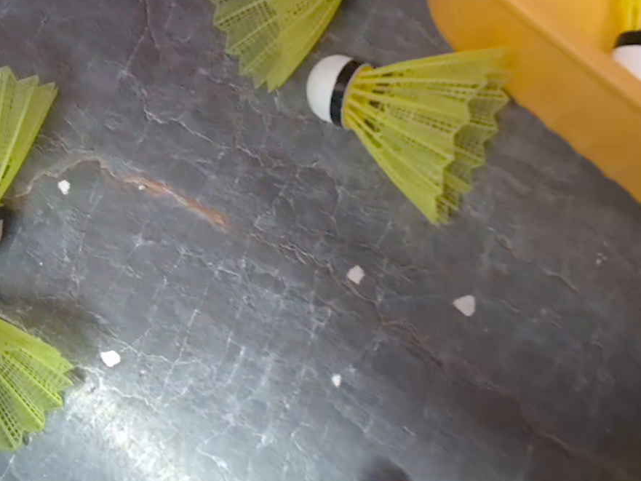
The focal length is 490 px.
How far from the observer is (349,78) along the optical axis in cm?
20.3

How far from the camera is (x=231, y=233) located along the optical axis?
0.731 ft

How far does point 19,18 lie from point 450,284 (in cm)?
24.4

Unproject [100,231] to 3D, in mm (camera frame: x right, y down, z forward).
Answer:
(-104, -4, 224)

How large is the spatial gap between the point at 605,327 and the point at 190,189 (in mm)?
190

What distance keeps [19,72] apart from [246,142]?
0.121m

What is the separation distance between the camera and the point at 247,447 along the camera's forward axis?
8.11 inches

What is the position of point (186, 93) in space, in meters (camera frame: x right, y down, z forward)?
(-0.065, -0.065, 0.236)

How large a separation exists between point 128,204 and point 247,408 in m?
0.104

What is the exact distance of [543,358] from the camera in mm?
210

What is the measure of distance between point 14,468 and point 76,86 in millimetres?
169

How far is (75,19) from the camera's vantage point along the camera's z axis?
244mm

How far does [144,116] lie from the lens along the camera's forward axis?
0.234 metres

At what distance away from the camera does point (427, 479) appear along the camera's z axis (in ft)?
0.664

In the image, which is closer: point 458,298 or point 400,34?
point 458,298

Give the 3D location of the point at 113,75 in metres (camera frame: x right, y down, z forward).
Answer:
(-0.102, -0.075, 0.238)

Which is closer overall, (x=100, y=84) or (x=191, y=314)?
(x=191, y=314)

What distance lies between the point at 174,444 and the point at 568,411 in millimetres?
167

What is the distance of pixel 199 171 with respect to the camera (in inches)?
8.99

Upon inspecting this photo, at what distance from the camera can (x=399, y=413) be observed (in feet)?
0.680

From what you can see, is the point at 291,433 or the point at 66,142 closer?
the point at 291,433
